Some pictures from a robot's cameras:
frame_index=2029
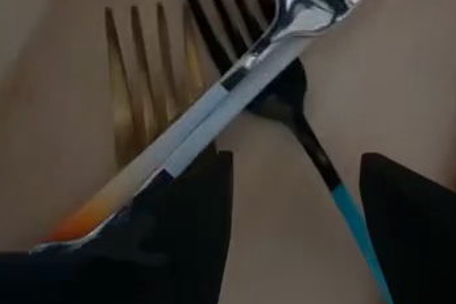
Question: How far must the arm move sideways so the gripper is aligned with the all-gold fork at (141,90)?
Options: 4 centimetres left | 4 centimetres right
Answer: 4 centimetres left

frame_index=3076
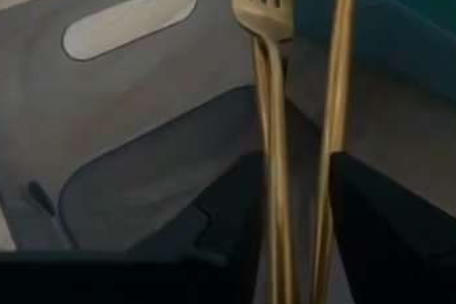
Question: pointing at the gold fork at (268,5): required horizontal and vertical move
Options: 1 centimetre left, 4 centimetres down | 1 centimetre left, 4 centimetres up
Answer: 1 centimetre left, 4 centimetres up

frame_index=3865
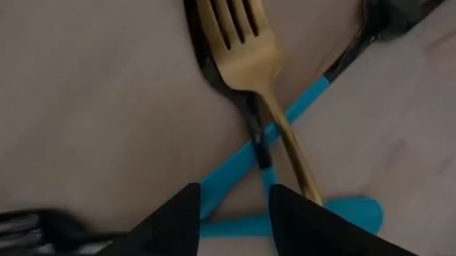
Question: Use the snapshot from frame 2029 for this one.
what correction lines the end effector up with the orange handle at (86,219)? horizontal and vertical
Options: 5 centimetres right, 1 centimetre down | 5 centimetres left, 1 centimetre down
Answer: 5 centimetres left, 1 centimetre down

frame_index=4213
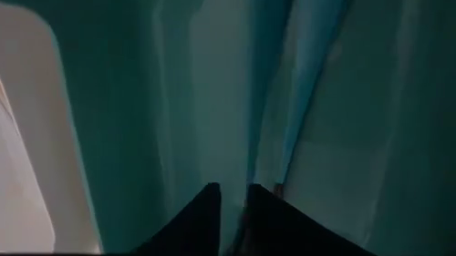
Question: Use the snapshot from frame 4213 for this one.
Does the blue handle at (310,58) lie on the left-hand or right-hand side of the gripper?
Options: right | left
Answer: right

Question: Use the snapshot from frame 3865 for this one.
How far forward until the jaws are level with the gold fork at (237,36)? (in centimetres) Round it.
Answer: 2 centimetres

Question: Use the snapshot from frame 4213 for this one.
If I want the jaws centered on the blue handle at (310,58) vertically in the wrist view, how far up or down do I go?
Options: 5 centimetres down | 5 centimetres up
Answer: 5 centimetres up

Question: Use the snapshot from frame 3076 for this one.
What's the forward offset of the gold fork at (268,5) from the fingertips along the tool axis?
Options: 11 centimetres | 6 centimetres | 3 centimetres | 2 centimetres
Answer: 6 centimetres

